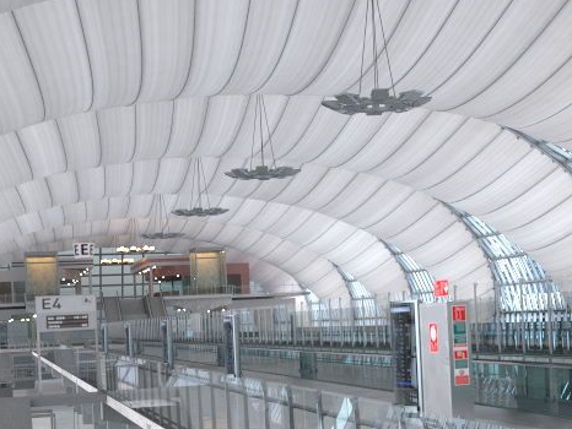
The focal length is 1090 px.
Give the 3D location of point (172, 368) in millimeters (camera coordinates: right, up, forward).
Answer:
(-1727, -2346, 16526)

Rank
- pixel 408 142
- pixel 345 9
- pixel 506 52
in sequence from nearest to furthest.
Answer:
pixel 345 9
pixel 506 52
pixel 408 142

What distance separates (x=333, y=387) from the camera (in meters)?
24.2

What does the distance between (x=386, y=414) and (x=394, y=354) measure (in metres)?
9.80

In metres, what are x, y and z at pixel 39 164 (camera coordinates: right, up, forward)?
(-13.58, 2.69, 61.43)

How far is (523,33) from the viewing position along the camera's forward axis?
44661 mm

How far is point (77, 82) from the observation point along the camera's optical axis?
43.1 m

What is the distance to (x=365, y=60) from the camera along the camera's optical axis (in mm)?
45941

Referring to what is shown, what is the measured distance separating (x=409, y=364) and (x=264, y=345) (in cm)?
2015

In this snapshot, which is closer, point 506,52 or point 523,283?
point 523,283

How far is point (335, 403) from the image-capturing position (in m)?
8.35

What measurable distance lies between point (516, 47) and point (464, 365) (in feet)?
107

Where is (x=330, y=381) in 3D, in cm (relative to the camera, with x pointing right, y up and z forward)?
(103, -384, 2476)

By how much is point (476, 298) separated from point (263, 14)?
23.8 m

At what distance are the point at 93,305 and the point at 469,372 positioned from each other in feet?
53.0

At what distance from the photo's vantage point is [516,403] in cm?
1567

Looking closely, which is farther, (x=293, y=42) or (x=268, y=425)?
(x=293, y=42)

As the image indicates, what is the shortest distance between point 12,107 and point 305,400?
35.9m

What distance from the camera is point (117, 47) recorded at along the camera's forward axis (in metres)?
41.7

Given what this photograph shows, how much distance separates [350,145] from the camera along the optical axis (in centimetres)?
6507

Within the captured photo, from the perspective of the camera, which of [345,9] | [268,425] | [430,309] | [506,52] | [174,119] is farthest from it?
[174,119]

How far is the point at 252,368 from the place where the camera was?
3269 cm

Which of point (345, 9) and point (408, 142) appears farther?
point (408, 142)
